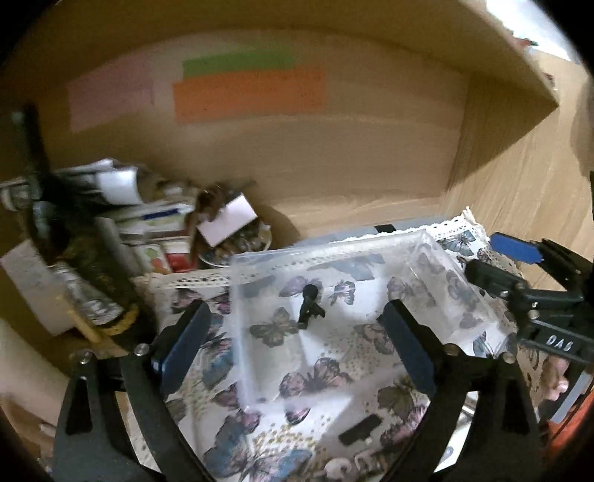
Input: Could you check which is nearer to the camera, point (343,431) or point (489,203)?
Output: Point (343,431)
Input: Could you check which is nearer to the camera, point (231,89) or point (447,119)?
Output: Point (231,89)
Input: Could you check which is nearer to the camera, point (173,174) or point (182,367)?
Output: Point (182,367)
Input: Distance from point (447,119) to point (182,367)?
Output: 51.7 centimeters
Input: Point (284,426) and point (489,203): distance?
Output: 48.8 centimeters
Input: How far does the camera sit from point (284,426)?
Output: 16.0 centimeters
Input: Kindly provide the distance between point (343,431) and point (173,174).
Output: 37.6 centimeters
